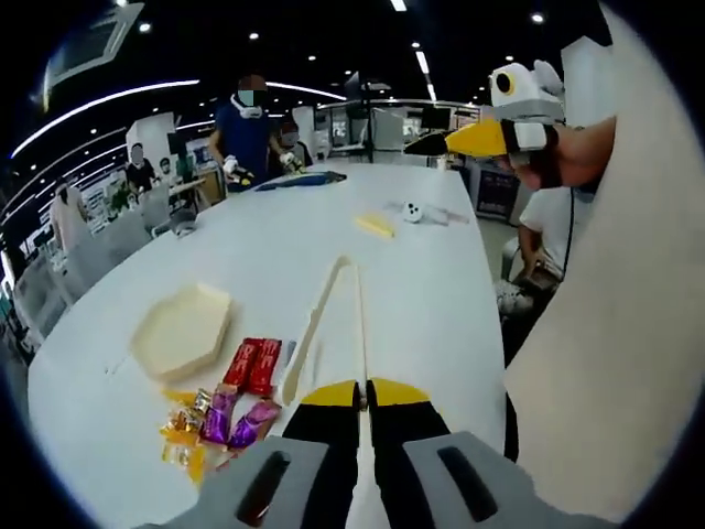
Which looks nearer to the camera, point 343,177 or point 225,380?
point 225,380

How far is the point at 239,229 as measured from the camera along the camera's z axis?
2.199 ft

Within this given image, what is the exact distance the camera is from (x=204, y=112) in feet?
12.255

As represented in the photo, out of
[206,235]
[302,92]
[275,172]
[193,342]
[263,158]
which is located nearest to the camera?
[193,342]

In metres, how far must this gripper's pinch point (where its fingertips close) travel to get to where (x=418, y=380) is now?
0.163

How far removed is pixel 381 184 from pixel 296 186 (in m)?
0.430

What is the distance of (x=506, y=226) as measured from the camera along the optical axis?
2498mm

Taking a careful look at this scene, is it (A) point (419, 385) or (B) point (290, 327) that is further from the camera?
(B) point (290, 327)

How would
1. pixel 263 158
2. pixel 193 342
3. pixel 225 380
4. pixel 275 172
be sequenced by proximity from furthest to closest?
pixel 275 172 > pixel 263 158 > pixel 193 342 > pixel 225 380

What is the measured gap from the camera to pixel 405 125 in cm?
499.8

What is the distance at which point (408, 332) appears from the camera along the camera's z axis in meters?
0.312

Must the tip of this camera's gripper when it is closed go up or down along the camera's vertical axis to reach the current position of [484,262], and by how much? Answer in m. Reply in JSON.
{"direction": "up", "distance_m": 0.066}

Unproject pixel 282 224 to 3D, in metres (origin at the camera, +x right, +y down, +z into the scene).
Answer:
(-0.232, -0.138, 0.673)

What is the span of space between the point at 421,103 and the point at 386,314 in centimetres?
643.7

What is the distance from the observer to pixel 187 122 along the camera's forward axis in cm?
357.4

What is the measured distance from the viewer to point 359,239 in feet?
1.819

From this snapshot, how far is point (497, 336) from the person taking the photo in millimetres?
288

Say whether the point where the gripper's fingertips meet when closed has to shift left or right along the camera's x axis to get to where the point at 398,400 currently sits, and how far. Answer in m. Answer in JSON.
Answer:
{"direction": "right", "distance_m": 0.018}

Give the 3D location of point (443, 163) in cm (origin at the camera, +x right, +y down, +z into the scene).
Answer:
(60.0, -75.3, 145.5)

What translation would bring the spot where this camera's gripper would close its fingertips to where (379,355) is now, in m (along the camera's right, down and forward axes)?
(0.029, 0.058, 0.158)

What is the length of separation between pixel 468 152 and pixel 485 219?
3.068 m

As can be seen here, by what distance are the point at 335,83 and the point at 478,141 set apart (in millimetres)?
6423

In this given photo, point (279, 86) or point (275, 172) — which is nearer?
point (275, 172)

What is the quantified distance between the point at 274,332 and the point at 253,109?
4.684ft

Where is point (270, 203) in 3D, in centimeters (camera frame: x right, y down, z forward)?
(-36.6, -27.5, 88.7)

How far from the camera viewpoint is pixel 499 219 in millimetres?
2596

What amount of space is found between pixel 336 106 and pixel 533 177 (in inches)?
243.62
